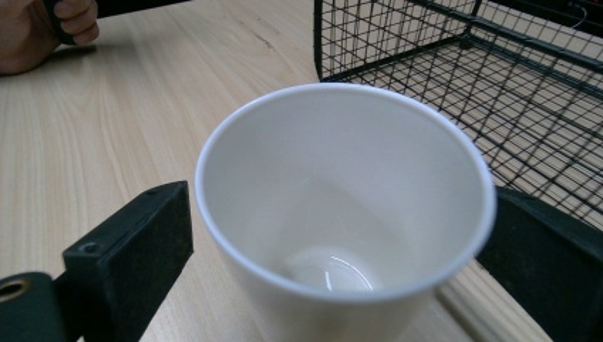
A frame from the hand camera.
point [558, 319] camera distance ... 0.07 meters
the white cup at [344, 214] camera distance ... 0.14 meters
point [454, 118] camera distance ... 0.25 meters
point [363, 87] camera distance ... 0.10 meters
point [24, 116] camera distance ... 0.26 meters
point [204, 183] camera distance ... 0.08 meters
